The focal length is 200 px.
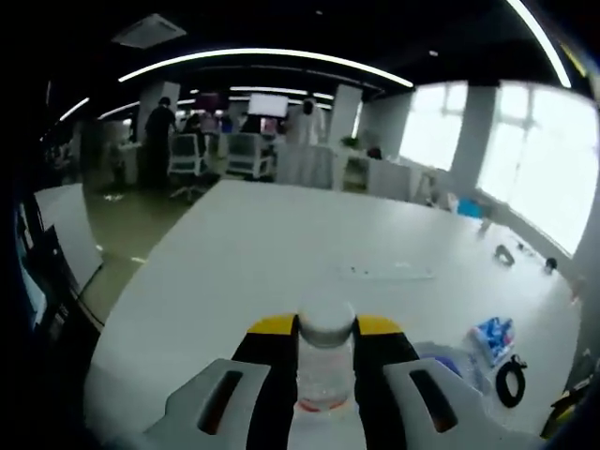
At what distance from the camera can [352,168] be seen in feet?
12.43

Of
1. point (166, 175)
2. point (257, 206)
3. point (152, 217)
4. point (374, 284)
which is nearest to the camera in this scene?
point (374, 284)

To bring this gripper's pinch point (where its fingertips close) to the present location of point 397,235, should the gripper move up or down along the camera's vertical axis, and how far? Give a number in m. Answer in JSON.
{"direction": "up", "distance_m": 0.033}

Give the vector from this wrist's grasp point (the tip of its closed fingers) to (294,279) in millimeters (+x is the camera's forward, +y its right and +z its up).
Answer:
(252, -45, -45)

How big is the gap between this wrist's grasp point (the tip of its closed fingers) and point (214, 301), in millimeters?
247

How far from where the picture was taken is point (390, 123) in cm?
420.6

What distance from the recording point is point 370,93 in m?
4.73

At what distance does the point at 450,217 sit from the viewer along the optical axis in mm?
1007

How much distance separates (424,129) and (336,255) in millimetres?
3847

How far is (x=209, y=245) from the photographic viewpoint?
0.41m

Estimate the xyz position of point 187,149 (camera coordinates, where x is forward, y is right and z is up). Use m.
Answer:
(1.890, -1.617, 0.991)

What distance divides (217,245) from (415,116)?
4.38 m

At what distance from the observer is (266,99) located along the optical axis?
2.52m

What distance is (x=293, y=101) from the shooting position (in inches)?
186.97

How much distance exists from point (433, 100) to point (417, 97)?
0.58 m

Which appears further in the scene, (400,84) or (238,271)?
(400,84)

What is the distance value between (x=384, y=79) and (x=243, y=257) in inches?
205.66

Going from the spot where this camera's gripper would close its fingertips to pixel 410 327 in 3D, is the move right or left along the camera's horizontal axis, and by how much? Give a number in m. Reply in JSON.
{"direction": "right", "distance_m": 0.168}

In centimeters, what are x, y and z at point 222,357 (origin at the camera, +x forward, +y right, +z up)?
(20.6, -13.1, -17.2)

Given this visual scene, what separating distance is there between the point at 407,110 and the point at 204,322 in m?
4.86

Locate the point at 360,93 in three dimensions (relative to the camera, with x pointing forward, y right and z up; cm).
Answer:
(450.4, 114.1, 382.0)

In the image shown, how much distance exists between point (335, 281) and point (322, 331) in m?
0.30

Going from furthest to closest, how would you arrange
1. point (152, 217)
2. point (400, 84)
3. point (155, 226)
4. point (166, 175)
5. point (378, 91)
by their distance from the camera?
point (378, 91)
point (400, 84)
point (166, 175)
point (152, 217)
point (155, 226)

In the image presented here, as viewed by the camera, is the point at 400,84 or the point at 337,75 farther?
the point at 337,75

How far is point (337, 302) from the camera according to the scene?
0.360 feet

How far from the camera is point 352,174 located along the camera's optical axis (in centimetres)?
381.9
